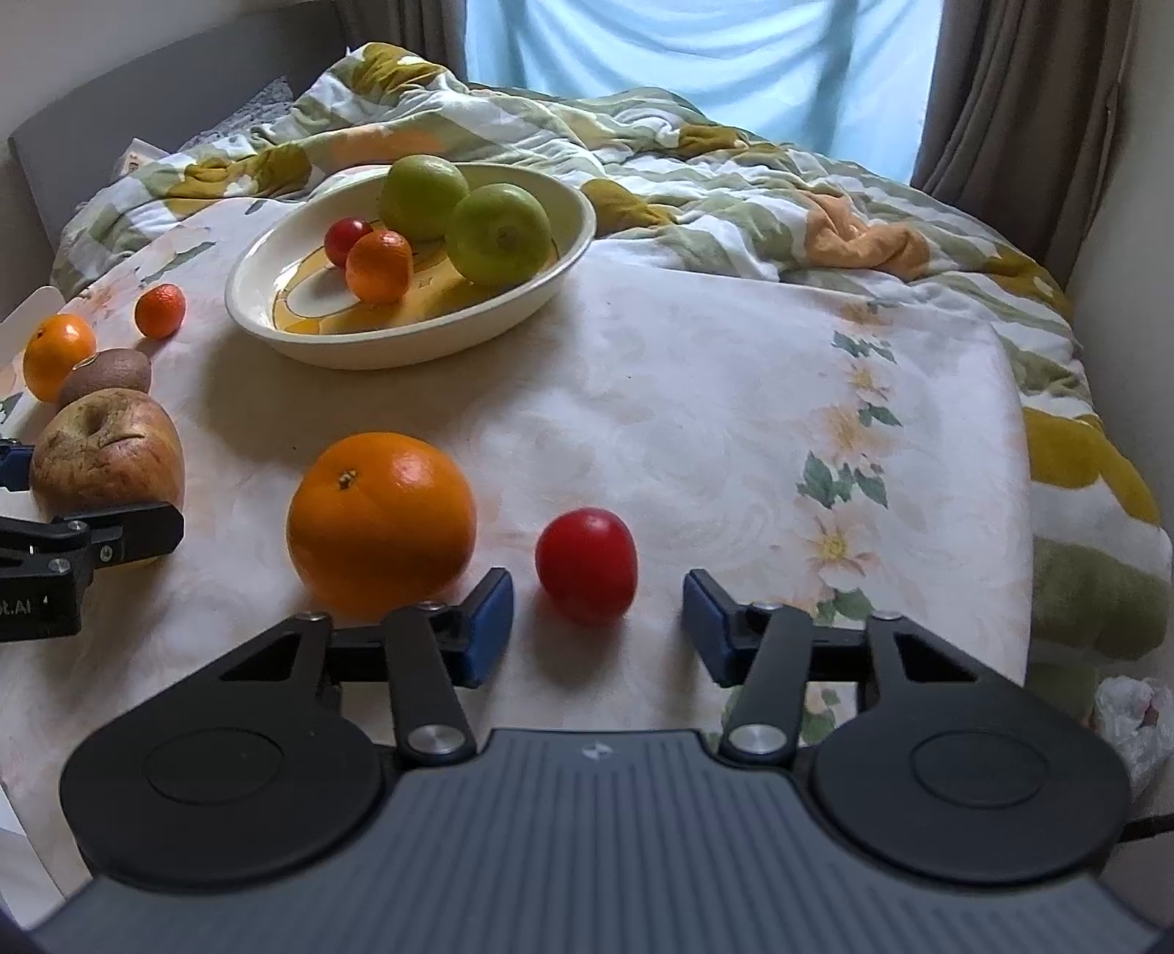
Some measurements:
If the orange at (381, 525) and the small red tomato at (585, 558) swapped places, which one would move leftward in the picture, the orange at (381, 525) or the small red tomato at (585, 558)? the small red tomato
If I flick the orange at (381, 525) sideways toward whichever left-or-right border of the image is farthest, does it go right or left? right
